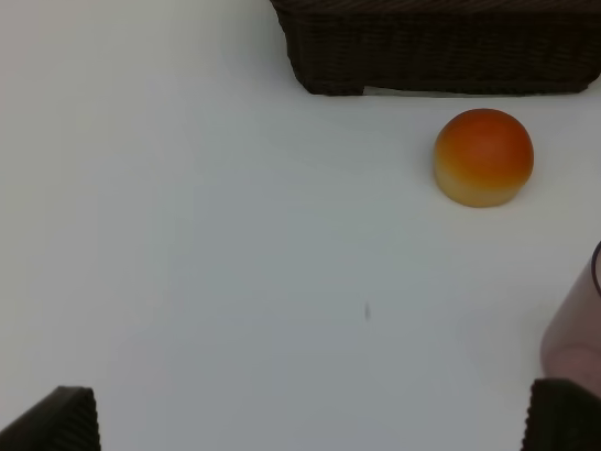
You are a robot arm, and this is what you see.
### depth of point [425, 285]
Point [425, 285] sits about 42.8 cm away.

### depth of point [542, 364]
Point [542, 364] sits about 39.4 cm away.

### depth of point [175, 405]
Point [175, 405] sits about 37.6 cm away.

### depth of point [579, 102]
Point [579, 102] sits about 52.9 cm away.

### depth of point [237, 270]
Point [237, 270] sits about 43.2 cm away.

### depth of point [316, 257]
Point [316, 257] sits about 43.9 cm away.

